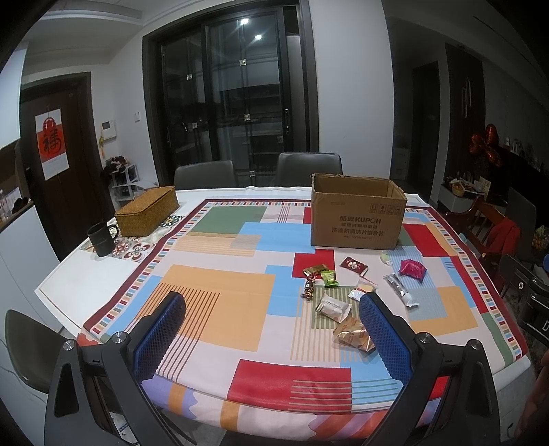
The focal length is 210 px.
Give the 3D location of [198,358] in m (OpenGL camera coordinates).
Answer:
(-0.121, -0.206, -0.290)

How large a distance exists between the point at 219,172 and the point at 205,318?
0.87 metres

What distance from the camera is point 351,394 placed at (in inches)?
8.63

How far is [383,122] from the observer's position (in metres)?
1.28

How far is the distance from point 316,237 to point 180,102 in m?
1.92

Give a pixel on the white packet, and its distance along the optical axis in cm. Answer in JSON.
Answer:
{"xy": [332, 308], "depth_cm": 33.9}

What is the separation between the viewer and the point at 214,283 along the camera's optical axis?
1.470 feet

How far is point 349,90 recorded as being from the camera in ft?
3.98

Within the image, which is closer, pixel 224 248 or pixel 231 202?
pixel 224 248

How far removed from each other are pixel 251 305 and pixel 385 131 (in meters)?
1.59

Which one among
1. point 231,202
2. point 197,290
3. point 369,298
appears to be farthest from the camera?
point 231,202

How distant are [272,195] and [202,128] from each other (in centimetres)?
133.0

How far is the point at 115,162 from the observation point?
1680mm

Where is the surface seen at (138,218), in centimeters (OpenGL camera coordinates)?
(-45.8, 5.0, -62.1)

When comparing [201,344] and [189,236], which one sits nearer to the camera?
[201,344]

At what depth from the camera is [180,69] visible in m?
1.40

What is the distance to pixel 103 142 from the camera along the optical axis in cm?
158.2

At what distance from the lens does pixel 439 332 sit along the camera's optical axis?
0.27m
